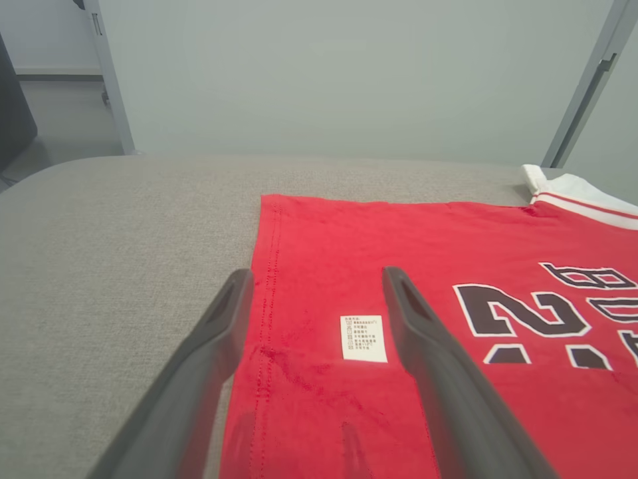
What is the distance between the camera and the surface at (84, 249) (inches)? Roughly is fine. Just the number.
10
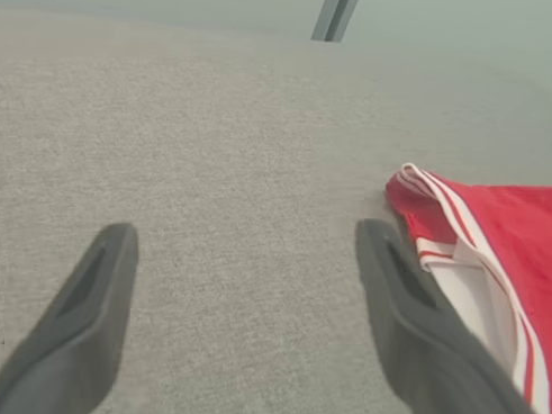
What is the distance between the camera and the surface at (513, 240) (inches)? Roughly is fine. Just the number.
10
